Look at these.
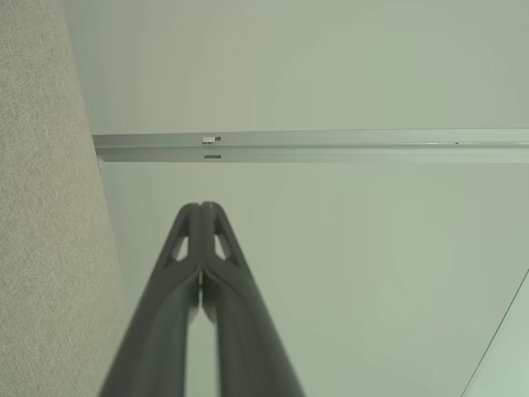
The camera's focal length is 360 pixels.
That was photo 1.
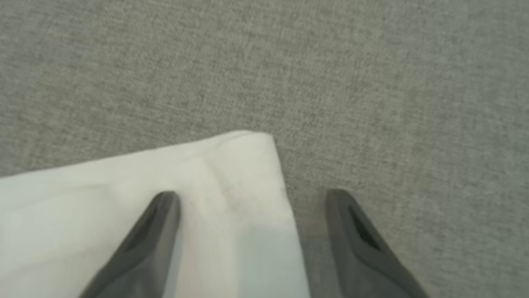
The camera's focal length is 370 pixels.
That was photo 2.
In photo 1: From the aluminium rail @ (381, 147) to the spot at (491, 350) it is 25.6in.
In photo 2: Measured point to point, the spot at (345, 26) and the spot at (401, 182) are 2.2in apart.
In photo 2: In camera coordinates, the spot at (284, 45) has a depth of 4.9in.
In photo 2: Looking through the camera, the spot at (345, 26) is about 5.0in away.
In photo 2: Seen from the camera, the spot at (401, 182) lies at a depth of 4.4in.
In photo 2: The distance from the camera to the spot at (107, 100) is 4.4in.
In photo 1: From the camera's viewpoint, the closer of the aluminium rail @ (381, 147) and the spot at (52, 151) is the spot at (52, 151).
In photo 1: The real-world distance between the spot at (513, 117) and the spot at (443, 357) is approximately 24.8in.
